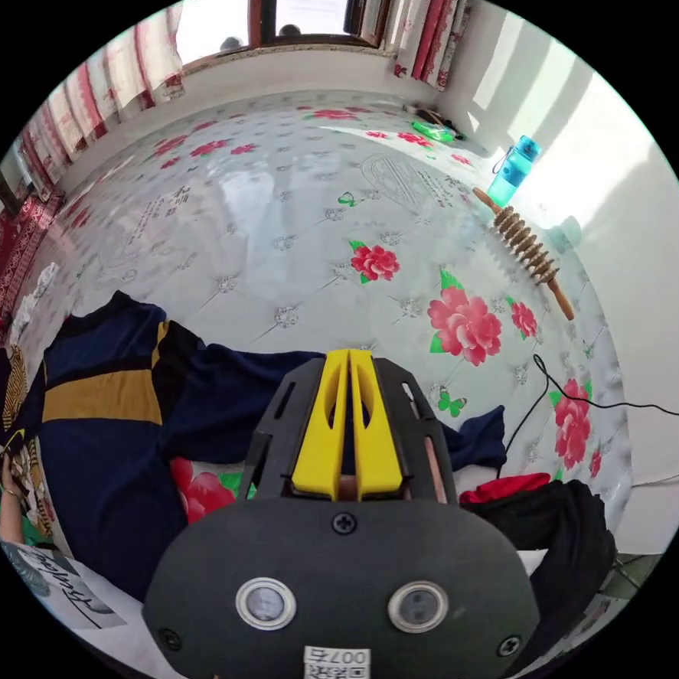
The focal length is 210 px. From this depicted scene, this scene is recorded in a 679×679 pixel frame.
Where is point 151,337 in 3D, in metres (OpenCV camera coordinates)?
(-0.284, -0.009, 0.253)

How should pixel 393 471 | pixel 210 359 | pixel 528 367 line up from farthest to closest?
pixel 528 367 → pixel 210 359 → pixel 393 471

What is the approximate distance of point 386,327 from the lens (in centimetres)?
29.9

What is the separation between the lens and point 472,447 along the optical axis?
235 mm

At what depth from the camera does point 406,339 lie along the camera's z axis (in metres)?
0.296

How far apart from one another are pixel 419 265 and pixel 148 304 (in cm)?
45.2

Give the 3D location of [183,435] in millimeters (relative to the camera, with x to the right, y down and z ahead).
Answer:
(-193, 113, 206)

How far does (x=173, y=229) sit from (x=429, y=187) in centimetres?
59.5

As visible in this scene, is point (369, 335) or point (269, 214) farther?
point (269, 214)

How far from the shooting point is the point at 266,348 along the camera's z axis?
0.273 m

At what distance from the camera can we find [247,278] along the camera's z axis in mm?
308

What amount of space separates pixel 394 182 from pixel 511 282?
34.2cm

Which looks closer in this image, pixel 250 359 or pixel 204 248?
pixel 250 359

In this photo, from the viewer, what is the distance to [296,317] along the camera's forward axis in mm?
292

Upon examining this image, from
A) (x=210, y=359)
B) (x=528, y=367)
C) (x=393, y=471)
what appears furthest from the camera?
(x=528, y=367)

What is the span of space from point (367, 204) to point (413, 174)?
0.225m

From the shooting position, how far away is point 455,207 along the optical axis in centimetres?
42.5

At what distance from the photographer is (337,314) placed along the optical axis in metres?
0.299

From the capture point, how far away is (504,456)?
0.233 m

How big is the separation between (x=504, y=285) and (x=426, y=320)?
0.224m

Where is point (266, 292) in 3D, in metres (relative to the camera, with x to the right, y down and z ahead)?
(-0.105, -0.069, 0.301)

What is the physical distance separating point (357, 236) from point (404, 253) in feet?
0.280

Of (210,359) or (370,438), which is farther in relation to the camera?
(210,359)
